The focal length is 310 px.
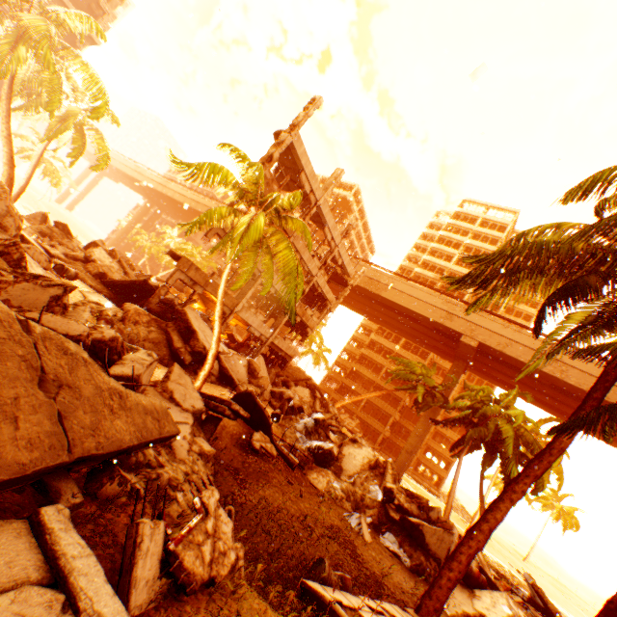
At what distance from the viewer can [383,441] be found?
5034cm

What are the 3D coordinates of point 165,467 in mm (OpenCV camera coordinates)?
(-2735, 3030, 5895)

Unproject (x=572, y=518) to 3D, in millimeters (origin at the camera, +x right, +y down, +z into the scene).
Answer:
(39663, 31542, 46406)

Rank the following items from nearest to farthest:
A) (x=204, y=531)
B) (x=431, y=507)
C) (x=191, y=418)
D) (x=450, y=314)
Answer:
1. (x=204, y=531)
2. (x=191, y=418)
3. (x=431, y=507)
4. (x=450, y=314)

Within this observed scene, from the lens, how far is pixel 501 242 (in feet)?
178

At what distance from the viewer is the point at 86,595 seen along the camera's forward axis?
8.45ft

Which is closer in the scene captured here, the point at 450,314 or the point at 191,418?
the point at 191,418

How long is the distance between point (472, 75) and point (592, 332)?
7.43m

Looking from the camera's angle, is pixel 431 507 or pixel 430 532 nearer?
pixel 430 532

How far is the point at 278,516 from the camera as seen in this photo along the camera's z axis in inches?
321

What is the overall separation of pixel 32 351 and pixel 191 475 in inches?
173

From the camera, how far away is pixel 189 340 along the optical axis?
14.3 m

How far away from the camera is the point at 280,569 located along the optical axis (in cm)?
653

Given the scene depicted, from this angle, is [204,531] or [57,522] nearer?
[57,522]

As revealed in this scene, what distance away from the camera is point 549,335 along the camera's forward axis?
955cm

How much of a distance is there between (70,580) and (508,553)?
55667mm

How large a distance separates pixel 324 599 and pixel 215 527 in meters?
3.26

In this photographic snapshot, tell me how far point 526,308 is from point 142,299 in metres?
63.1

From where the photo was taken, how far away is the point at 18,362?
3.32 m

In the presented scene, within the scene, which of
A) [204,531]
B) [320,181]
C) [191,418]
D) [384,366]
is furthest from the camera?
[320,181]

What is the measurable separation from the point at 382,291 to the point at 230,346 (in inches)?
785

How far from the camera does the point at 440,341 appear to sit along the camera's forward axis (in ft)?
127

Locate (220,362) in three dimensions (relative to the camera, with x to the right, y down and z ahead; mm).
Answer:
(-4338, 2631, 15172)
